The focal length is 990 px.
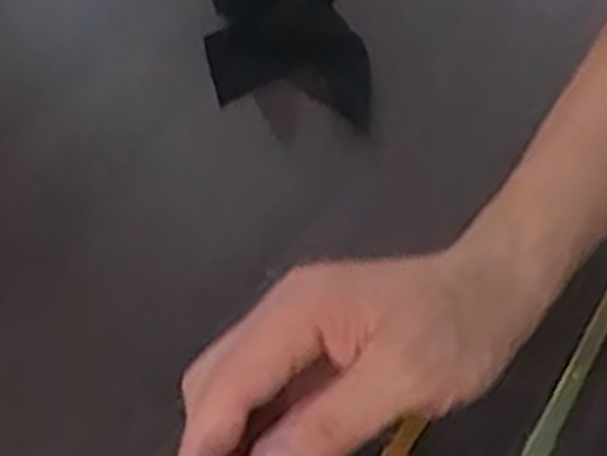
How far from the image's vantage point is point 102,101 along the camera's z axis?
0.54 meters

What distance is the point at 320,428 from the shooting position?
0.34 metres

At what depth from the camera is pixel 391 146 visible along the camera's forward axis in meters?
0.53

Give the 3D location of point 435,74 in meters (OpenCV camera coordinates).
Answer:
(0.074, -0.087, 0.570)

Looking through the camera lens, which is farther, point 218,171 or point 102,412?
point 218,171

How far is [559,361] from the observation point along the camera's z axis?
17.92 inches

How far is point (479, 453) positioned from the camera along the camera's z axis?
428mm

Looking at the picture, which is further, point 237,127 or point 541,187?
point 237,127

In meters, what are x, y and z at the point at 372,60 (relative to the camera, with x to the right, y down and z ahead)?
(0.039, -0.096, 0.577)

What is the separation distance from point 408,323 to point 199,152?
21.3 cm

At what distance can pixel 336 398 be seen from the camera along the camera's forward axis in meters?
0.35

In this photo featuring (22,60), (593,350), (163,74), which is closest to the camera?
(593,350)

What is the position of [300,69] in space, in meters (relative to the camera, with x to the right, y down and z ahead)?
(-0.002, -0.090, 0.564)

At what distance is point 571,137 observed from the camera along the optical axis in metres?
0.41

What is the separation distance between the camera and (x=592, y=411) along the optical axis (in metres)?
0.44

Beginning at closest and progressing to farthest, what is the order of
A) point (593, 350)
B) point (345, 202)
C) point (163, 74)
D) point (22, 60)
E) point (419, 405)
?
point (419, 405) → point (593, 350) → point (345, 202) → point (163, 74) → point (22, 60)

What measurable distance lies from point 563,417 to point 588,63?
0.505 feet

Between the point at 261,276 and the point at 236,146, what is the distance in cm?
8.6

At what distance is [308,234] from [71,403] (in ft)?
0.46

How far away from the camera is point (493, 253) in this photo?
378 millimetres

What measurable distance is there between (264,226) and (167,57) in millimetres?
135

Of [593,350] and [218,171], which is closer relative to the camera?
[593,350]

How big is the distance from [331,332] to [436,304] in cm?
3.9
